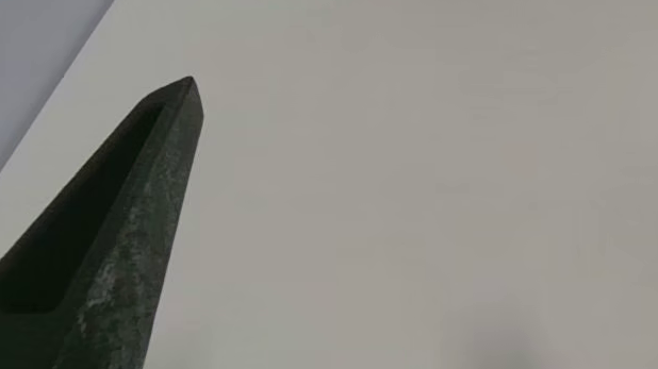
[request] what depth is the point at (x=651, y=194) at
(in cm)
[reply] approximately 24.3 cm
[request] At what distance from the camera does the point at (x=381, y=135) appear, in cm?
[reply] approximately 30.9 cm
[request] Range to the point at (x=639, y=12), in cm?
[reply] approximately 31.7 cm
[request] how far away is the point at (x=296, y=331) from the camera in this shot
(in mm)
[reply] approximately 250 mm
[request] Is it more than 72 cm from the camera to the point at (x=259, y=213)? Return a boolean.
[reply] false
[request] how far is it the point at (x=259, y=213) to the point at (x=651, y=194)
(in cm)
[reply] approximately 15.7 cm
